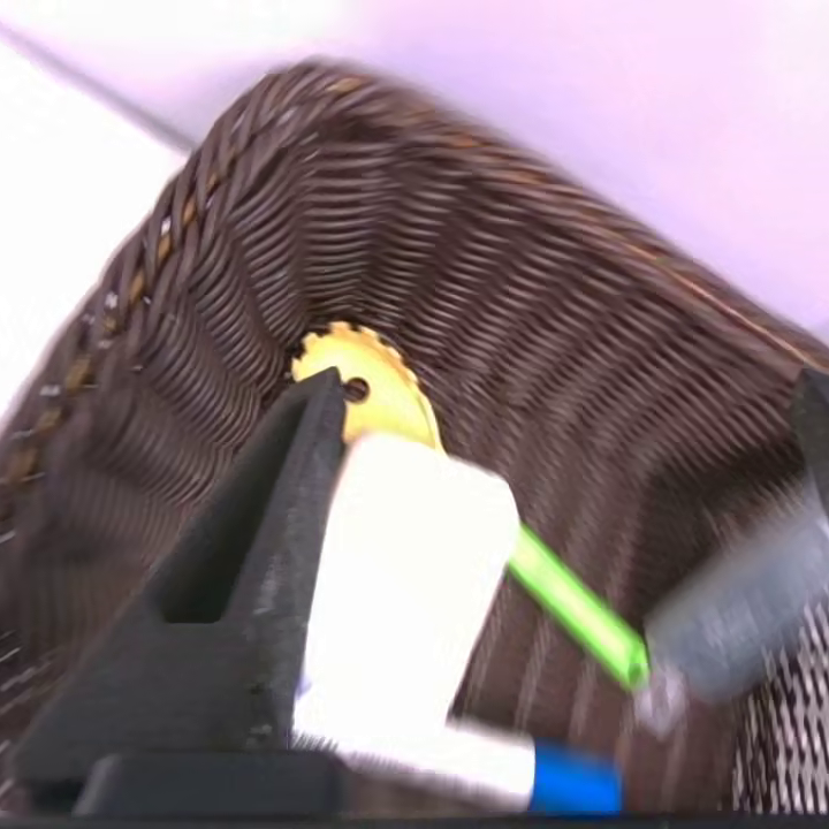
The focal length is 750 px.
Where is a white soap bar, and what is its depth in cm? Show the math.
Position in the image: (424, 514)
Edge pixels: (365, 727), (443, 455)
Apparent size = sqrt((443 - 365)^2 + (727 - 455)^2) = 283 px
Real size: about 9.1 cm
Depth = focal length * real size / apparent size = 750 * 9.1 / 283 = 24.1 cm
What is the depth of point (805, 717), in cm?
29.1
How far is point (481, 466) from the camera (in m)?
0.301
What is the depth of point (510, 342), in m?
0.280
